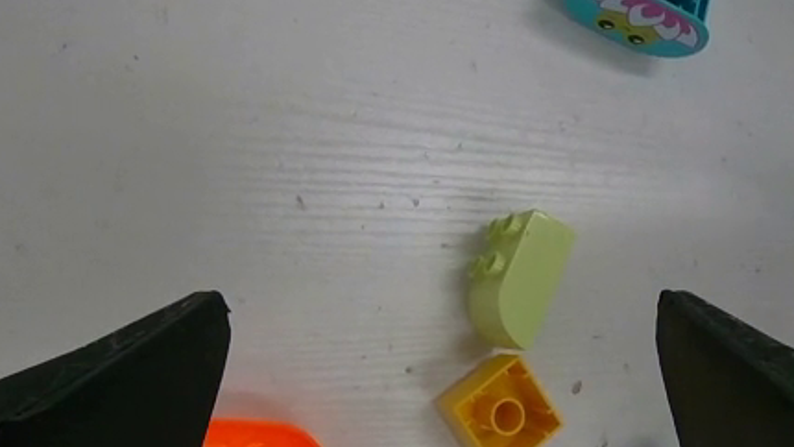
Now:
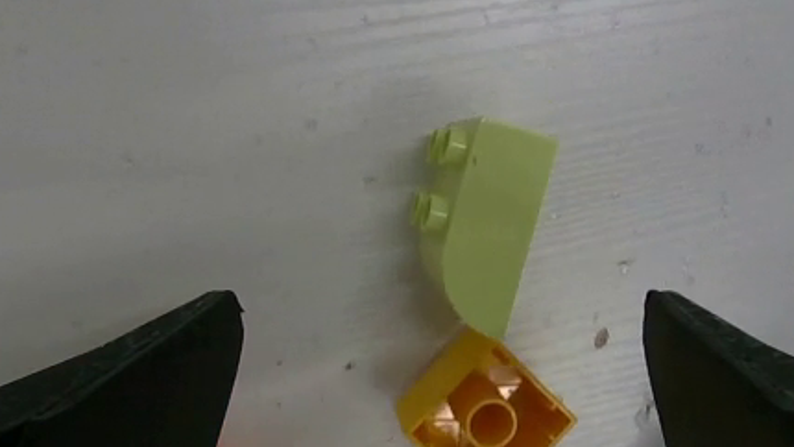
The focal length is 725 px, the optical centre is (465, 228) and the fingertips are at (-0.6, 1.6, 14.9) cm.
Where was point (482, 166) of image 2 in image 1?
[532, 238]
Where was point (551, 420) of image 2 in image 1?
[546, 421]
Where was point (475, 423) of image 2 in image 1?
[497, 413]
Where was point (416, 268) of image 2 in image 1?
[465, 309]
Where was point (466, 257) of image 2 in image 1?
[514, 292]
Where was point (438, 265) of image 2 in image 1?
[494, 298]
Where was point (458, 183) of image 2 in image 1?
[515, 247]
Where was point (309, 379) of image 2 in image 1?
[380, 373]
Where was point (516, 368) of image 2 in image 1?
[529, 378]
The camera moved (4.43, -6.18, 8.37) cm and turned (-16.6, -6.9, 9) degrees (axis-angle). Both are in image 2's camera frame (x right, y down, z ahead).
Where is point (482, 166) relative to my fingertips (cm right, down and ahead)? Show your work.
Match in image 1: (532, 238)
Lens distortion: small
Without the rotation = (532, 238) rotated by (16.6, 6.9, -9) degrees = (610, 3)
Shift in y = 3 − 166 = -163 px
Pixels from centre = 3 − 228 = -225 px
Depth = (focal length × move down − pixels from centre × move ahead) ÷ shift = (725 × (-6.18) − (-225) × 8.37) ÷ (-163) = (-4480.5 − (-1883.25)) ÷ (-163) = -2597.25 ÷ (-163) = 15.9 cm
Right of the camera = (x − centre x) × depth ÷ focal length = (482 − 465) × 15.9 ÷ 725 = 0.4 cm
Down from the camera = (y − centre y) × depth ÷ focal length = (166 − 228) × 15.9 ÷ 725 = -1.4 cm
Offset = (right, down, depth) − fingertips = (0.4, -1.4, 15.9) − (-0.6, 1.6, 14.9) = (1.0, -3.0, 1.0) cm
Would the fingertips close on that exact spot? no
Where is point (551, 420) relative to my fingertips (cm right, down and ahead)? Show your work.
Match in image 1: (546, 421)
Lens distortion: small
Without the rotation = (546, 421) rotated by (16.6, 6.9, -9) degrees = (645, 187)
Shift in y = 187 − 420 = -233 px
Pixels from centre = 187 − 228 = -41 px
Depth = (focal length × move down − pixels from centre × move ahead) ÷ shift = (725 × (-6.18) − (-41) × 8.37) ÷ (-233) = (-4480.5 − (-343.17)) ÷ (-233) = -4137.33 ÷ (-233) = 17.8 cm
Right of the camera = (x − centre x) × depth ÷ focal length = (551 − 465) × 17.8 ÷ 725 = 2.1 cm
Down from the camera = (y − centre y) × depth ÷ focal length = (420 − 228) × 17.8 ÷ 725 = 4.7 cm
Offset = (right, down, depth) − fingertips = (2.1, 4.7, 17.8) − (-0.6, 1.6, 14.9) = (2.7, 3.1, 2.9) cm
Would the fingertips close on that exact spot? no
